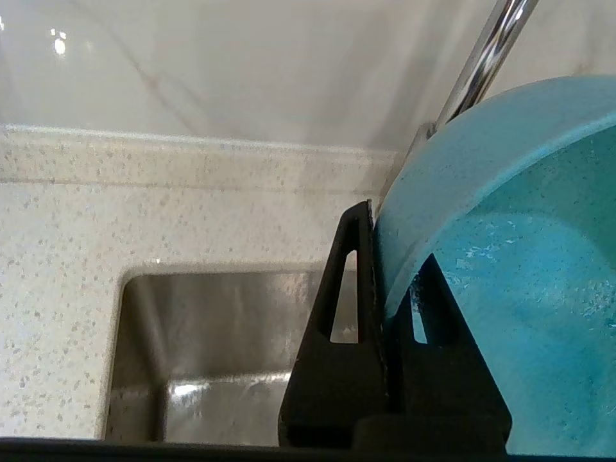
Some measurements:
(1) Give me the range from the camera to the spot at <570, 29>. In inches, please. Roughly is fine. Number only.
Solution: 16
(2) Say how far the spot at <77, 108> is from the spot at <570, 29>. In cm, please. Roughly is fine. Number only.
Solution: 48
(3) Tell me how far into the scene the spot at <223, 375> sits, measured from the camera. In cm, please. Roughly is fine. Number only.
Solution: 49
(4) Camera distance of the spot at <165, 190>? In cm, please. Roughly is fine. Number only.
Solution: 44
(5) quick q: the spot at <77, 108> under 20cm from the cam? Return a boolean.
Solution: False
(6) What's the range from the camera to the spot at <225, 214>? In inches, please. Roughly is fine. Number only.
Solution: 17
